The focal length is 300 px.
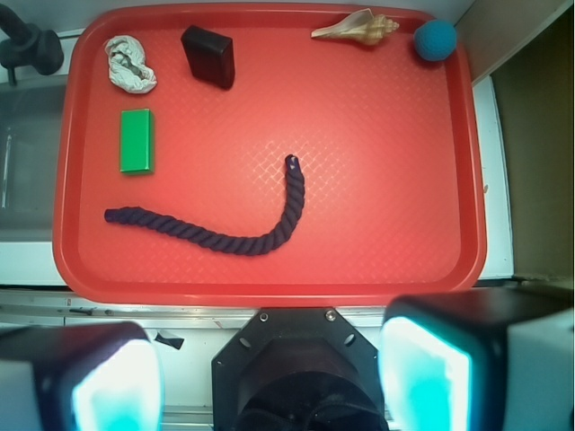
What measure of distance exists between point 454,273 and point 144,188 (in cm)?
30.9

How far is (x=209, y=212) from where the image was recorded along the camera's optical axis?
0.281 m

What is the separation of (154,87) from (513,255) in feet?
1.333

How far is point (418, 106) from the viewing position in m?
0.291

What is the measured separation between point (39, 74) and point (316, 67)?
30.2cm

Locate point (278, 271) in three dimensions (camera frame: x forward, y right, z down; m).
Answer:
(0.276, 0.005, 0.048)

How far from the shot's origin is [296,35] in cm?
29.7

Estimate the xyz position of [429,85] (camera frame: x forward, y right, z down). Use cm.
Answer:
(29.3, 16.0, -13.8)

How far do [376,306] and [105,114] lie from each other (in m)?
0.325

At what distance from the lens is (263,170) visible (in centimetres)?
28.5

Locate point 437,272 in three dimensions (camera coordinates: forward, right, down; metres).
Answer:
(0.279, 0.158, 0.051)

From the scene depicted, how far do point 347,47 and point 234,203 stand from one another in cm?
19.7

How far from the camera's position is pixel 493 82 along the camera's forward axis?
29.9cm

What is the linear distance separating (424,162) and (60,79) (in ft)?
1.290

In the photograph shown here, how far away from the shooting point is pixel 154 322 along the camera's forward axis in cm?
27.4

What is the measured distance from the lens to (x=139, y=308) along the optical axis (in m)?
0.274

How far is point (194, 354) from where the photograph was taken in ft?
0.896

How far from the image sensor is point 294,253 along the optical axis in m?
0.278
